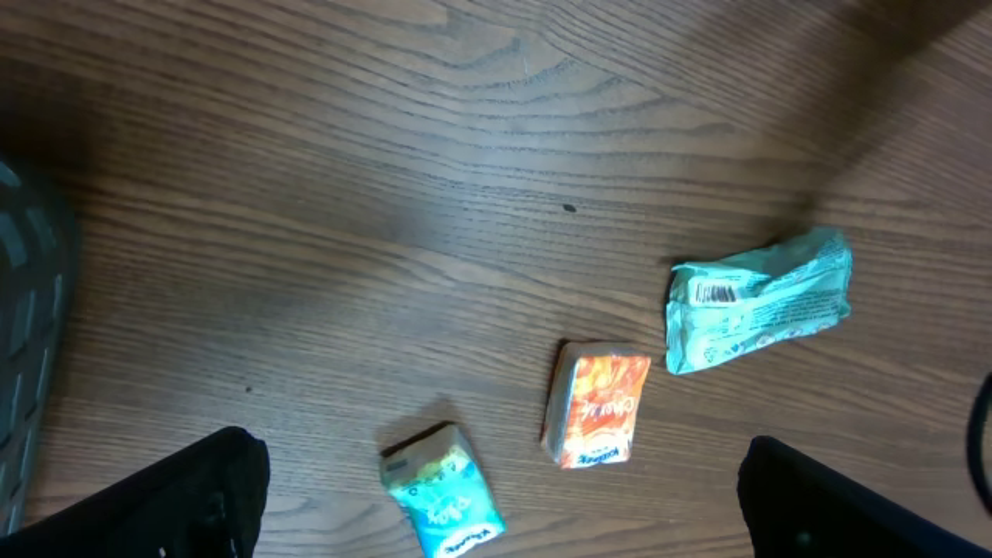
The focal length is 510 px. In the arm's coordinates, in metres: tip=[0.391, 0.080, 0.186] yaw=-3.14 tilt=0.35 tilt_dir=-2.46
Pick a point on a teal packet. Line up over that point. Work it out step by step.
Teal packet: pixel (755, 299)
Going straight down, the gripper lands at: (401, 260)
Error right in the picture: about 0.213 m
Error up in the picture: about -0.028 m
Picture right, in the arm's axes = (cos(yaw), sin(yaw)) = (cos(-3.14), sin(-3.14)) = (-1.000, -0.002)
Picture up, in the arm's axes = (-sin(yaw), cos(yaw)) = (0.002, -1.000)
Move = error right * picture right + error up * picture up = 0.213 * (-1.000, -0.002) + (-0.028) * (0.002, -1.000) = (-0.213, 0.028) m
Goal = tip + move = (0.391, 0.080) + (-0.213, 0.028) = (0.178, 0.108) m
Length of the move = sqrt((-0.213)^2 + 0.028^2) = 0.215 m
Lined up before the move (within 0.02 m)? 0.215 >= 0.02, so no
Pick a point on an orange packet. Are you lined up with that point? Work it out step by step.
Orange packet: pixel (600, 372)
Going straight down, the gripper lands at: (401, 260)
Error right in the picture: about 0.112 m
Error up in the picture: about -0.067 m
Picture right, in the arm's axes = (cos(yaw), sin(yaw)) = (cos(-3.14), sin(-3.14)) = (-1.000, -0.002)
Picture up, in the arm's axes = (-sin(yaw), cos(yaw)) = (0.002, -1.000)
Move = error right * picture right + error up * picture up = 0.112 * (-1.000, -0.002) + (-0.067) * (0.002, -1.000) = (-0.112, 0.067) m
Goal = tip + move = (0.391, 0.080) + (-0.112, 0.067) = (0.279, 0.147) m
Length of the move = sqrt((-0.112)^2 + 0.067^2) = 0.131 m
Lined up (within 0.02 m)? 0.131 >= 0.02, so no
